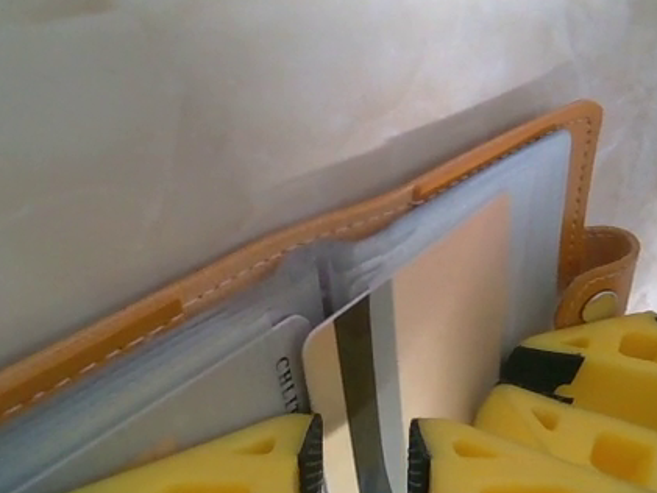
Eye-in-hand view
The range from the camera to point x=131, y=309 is 8.3 cm.
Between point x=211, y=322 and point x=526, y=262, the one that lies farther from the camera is point x=526, y=262.
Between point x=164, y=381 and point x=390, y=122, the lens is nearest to point x=164, y=381.
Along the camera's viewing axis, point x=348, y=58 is 9.3 cm out.
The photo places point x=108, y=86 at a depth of 7.2 cm.
